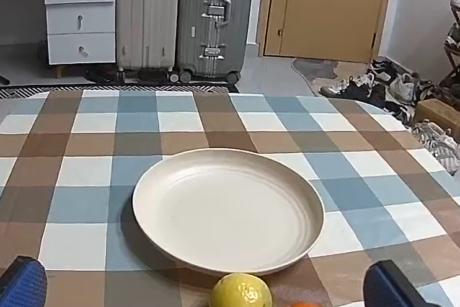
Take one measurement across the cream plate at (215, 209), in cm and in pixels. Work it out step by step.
Real size ≈ 19.7 cm
Opposite edges: (134, 211), (323, 211)
Size in pixels = 323 - 134 = 189 px
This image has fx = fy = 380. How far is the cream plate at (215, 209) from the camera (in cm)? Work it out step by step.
Distance = focal length · real size / size in pixels = 380 · 19.7 / 189 = 39.6 cm
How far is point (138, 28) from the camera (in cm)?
177.1
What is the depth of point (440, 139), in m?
1.380
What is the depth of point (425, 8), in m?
2.071
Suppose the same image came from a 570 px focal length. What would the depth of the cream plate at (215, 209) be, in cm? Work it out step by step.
Distance = focal length · real size / size in pixels = 570 · 19.7 / 189 = 59.4 cm
